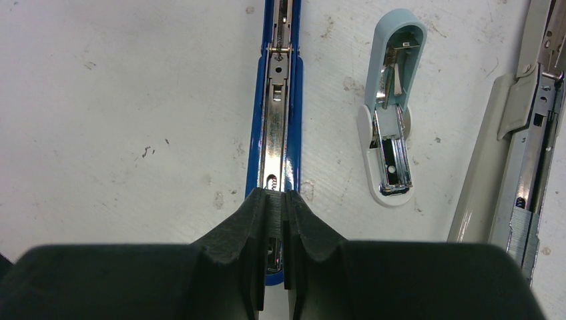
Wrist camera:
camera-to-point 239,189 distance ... 195 mm
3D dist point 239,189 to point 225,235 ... 110 mm
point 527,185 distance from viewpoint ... 162 mm
